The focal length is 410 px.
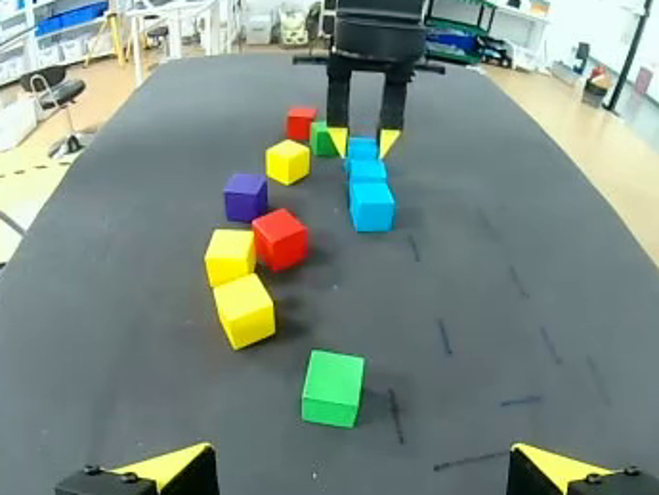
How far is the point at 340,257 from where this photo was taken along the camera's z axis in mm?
319

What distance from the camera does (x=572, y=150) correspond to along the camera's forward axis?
2.382 m

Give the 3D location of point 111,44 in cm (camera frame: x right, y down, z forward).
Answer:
(-245.7, -233.6, 363.0)

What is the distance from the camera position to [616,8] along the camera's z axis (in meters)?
3.044

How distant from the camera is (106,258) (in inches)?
12.17

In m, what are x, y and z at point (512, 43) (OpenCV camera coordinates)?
(1.909, -2.358, 3.742)

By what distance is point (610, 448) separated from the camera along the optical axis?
19.6 cm

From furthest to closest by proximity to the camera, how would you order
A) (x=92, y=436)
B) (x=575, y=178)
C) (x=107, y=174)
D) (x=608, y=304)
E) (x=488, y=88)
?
(x=488, y=88)
(x=575, y=178)
(x=107, y=174)
(x=608, y=304)
(x=92, y=436)

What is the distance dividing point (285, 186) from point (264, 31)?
397.9 cm

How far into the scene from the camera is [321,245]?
32.9 centimetres

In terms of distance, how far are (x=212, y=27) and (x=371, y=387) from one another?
3.289 metres

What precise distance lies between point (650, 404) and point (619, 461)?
0.067 metres

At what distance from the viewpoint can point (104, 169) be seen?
0.421m

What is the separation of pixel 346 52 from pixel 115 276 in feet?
0.806

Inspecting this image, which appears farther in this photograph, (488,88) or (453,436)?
(488,88)

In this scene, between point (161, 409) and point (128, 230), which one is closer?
point (161, 409)

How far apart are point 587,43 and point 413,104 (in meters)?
4.710

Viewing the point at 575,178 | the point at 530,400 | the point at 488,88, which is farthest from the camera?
the point at 488,88

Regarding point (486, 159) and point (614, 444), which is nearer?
point (614, 444)

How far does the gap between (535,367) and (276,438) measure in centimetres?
18.1

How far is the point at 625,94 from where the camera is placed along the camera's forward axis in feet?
11.035

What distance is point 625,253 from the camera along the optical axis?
356mm

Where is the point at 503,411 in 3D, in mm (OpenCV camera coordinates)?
(108, 101, 221)
